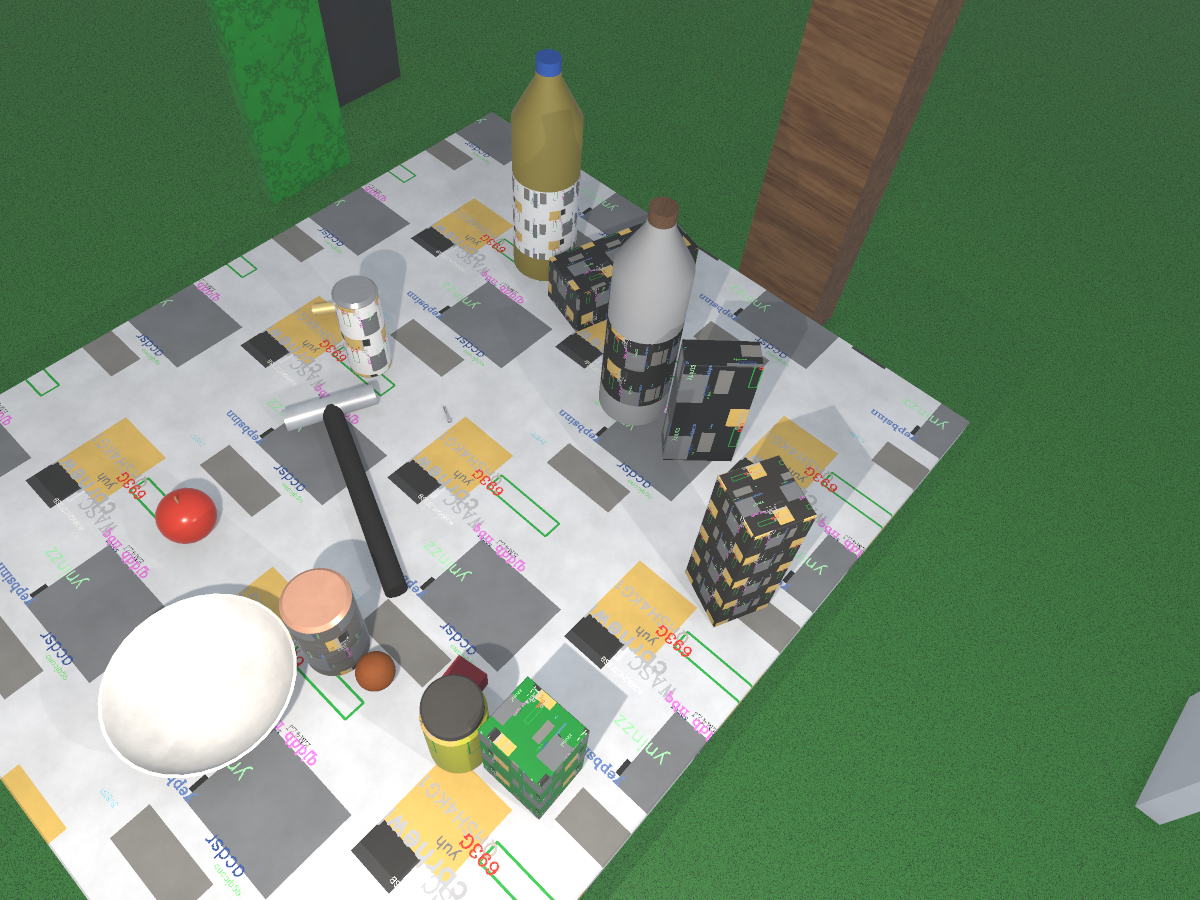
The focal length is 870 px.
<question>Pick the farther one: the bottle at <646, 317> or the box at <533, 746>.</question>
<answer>the bottle</answer>
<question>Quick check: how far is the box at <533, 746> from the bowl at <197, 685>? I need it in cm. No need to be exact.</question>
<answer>37 centimeters</answer>
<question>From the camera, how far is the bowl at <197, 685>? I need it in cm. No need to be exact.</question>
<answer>87 centimeters</answer>
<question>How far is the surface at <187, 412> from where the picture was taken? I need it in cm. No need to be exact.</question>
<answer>106 centimeters</answer>
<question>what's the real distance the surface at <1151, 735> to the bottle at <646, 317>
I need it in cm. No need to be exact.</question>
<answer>166 centimeters</answer>
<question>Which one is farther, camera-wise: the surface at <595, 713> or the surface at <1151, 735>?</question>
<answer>the surface at <1151, 735></answer>
